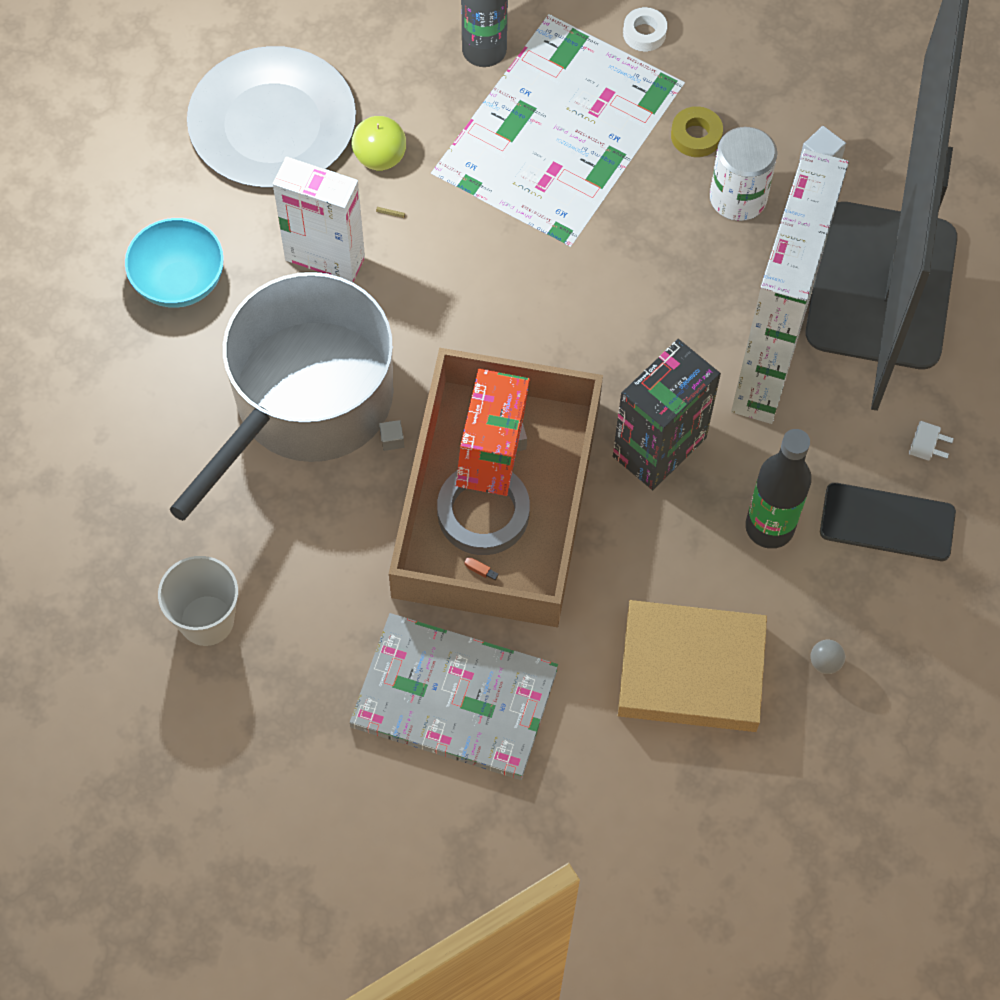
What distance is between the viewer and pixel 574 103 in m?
2.793

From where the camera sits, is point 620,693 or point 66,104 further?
point 66,104

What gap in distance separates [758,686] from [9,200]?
44.93 inches

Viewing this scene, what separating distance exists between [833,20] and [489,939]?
176.8cm

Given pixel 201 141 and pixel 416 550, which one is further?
pixel 201 141

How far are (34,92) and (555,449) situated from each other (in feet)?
2.809

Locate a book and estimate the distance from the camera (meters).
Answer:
[454, 696], 2.433 meters

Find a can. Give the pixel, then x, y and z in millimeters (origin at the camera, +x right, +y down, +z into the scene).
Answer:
(743, 173), at (301, -404, 2622)

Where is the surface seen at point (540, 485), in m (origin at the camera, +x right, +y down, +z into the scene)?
(0.049, -0.017, 2.560)

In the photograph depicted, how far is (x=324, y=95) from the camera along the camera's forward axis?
2.783 m

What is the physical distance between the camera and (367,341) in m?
2.638

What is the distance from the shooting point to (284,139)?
108.69 inches

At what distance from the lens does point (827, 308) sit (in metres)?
2.657

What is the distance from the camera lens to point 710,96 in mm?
2800

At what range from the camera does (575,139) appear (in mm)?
2769

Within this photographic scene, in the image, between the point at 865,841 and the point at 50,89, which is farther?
the point at 50,89

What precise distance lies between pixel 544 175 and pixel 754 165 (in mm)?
284

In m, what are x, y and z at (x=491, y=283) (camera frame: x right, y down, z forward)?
(-0.011, -0.273, 2.679)

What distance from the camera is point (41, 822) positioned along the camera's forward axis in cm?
238.4
